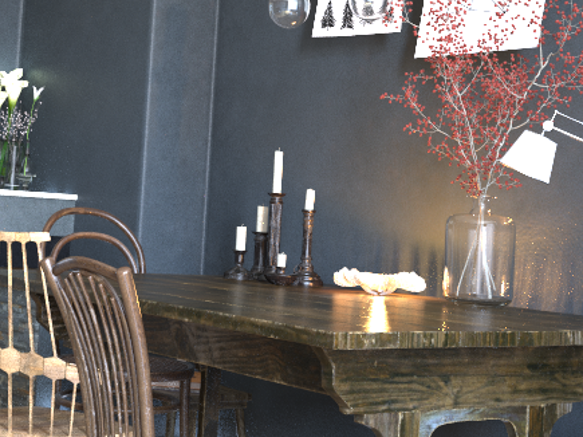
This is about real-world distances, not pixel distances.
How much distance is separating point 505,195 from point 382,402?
3.91ft

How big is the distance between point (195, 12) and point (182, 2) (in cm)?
7

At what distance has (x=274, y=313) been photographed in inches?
96.2

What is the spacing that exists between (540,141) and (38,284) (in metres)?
1.26

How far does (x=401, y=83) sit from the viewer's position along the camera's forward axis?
12.4ft

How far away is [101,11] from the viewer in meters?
4.69

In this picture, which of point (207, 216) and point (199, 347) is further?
point (207, 216)

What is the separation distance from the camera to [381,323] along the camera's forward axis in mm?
2358

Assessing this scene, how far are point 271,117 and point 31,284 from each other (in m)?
1.52

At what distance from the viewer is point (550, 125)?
105 inches

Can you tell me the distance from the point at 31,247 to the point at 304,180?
1229 mm

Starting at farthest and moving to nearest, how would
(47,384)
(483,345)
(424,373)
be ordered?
1. (47,384)
2. (424,373)
3. (483,345)

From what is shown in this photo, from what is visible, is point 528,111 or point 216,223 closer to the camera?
point 528,111

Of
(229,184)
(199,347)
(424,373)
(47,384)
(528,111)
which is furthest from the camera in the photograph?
(47,384)

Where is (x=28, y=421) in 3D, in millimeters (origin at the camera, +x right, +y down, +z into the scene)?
(-657, 507, 2966)

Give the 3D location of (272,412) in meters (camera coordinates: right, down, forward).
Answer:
(-0.07, 0.67, 4.20)

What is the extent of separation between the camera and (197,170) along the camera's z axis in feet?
14.9

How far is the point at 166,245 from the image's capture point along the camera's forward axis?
4.47 metres

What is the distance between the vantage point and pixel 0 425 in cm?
288

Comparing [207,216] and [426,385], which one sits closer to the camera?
[426,385]

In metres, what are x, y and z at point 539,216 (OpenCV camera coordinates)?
(0.68, -0.01, 3.35)

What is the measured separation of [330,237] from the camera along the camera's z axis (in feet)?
13.2

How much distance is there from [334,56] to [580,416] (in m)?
1.47
